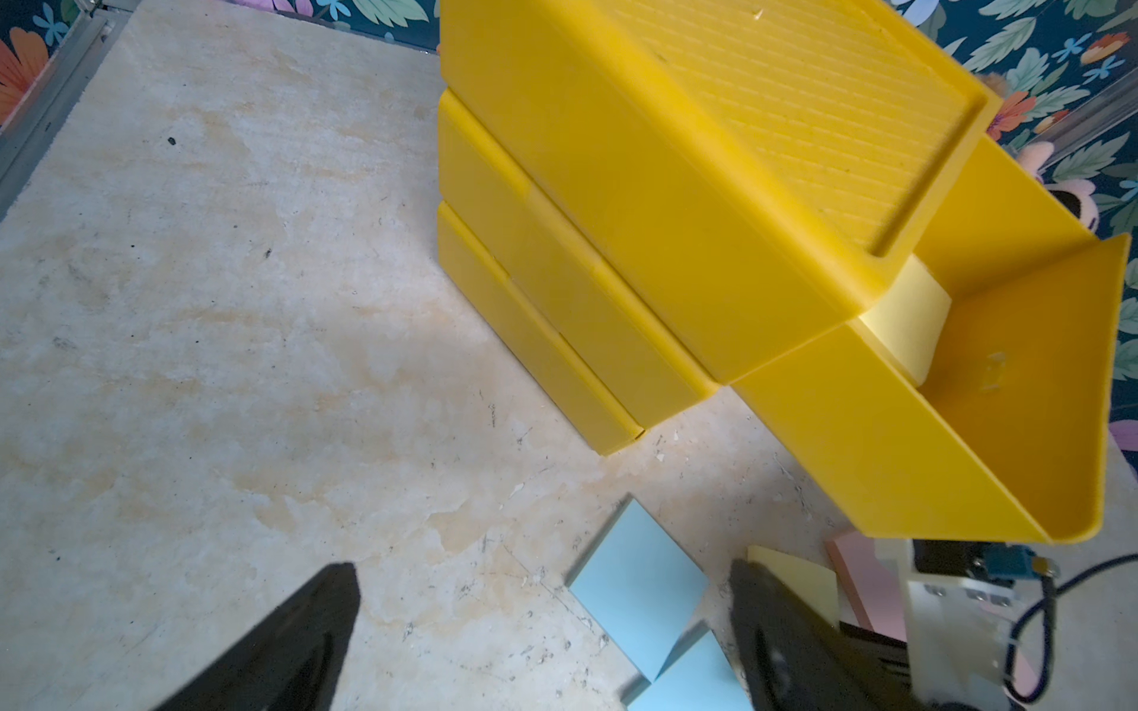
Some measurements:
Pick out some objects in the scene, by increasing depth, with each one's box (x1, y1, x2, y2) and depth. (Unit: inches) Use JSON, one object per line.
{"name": "yellow plastic drawer cabinet", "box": [442, 0, 999, 383], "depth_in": 4.9}
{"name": "yellow plastic drawer cabinet", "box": [439, 91, 718, 428], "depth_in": 8.2}
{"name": "pale yellow block", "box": [859, 256, 952, 386], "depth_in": 8.5}
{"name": "yellow plastic drawer cabinet", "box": [438, 203, 643, 454], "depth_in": 10.7}
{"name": "light blue square block", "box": [568, 499, 708, 681], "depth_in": 10.8}

